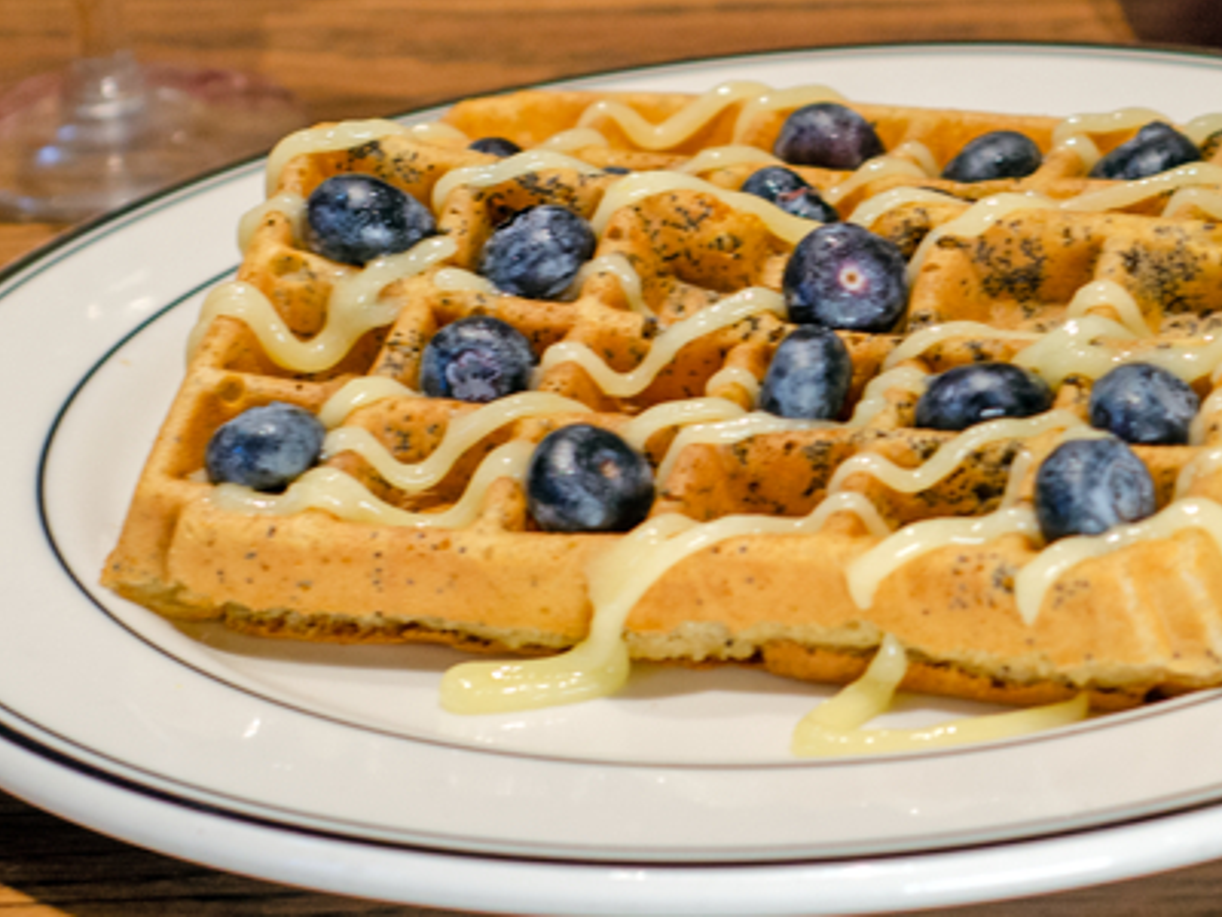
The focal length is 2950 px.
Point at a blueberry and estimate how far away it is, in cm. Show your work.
Location: (982, 395)
Endpoints: (918, 405), (1049, 389)
Apparent span = √((1049 − 918)² + (405 − 389)²) = 132 px
Actual span ≈ 1.7 cm
Depth = focal length × actual span / apparent span = 2950 × 1.7 / 132 = 38.0 cm
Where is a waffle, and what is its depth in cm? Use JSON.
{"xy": [765, 472], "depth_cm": 36.7}
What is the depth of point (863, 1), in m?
0.582
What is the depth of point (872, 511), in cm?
35.4
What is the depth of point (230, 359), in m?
0.389
